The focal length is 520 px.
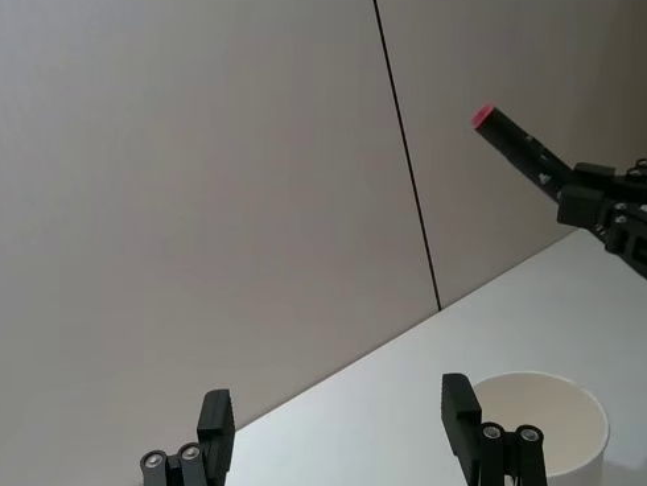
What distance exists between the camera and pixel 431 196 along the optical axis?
1.952ft

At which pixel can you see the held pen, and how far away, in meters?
[511,141], 0.257 meters

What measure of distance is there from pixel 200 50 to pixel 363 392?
1.191 ft

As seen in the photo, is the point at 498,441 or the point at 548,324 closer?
the point at 498,441

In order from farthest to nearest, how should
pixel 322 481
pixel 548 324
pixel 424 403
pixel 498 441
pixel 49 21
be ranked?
pixel 548 324
pixel 424 403
pixel 322 481
pixel 49 21
pixel 498 441

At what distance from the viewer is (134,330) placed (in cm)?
46.3

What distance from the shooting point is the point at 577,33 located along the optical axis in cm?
65.4

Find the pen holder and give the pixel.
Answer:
(549, 432)

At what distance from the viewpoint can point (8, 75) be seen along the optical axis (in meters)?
0.38

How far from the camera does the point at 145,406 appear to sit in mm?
482

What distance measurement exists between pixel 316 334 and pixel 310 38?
29.9cm

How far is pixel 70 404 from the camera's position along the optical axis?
0.45 m

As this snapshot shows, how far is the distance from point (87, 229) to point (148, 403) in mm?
173

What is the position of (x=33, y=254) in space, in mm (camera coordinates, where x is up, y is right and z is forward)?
(-9, -231, 409)

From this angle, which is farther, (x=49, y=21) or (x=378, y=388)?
(x=378, y=388)

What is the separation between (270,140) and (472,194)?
0.27 m

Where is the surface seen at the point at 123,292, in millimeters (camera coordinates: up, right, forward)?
(-43, -174, 451)

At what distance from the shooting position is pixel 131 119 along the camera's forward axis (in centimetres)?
42.4

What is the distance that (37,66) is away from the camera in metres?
0.38
